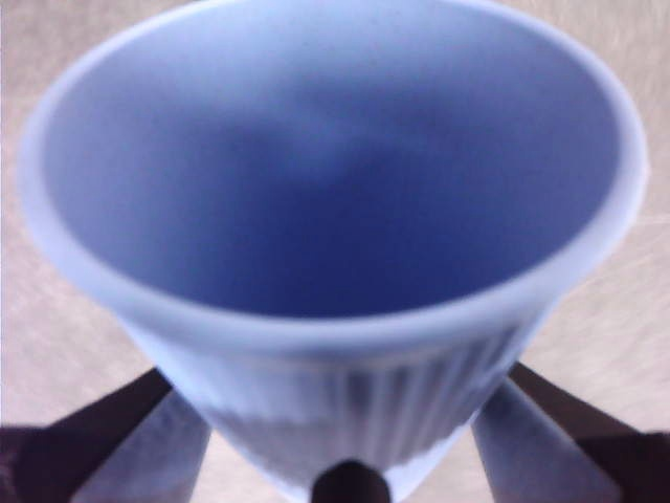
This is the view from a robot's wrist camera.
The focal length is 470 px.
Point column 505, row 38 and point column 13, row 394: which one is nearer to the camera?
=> point column 505, row 38
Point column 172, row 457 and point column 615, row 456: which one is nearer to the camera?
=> point column 615, row 456
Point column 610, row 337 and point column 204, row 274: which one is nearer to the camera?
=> point column 204, row 274
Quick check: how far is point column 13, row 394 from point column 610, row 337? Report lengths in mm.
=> 327 millimetres
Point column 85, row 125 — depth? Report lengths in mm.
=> 74 millimetres
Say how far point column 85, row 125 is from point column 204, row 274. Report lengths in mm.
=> 41 millimetres
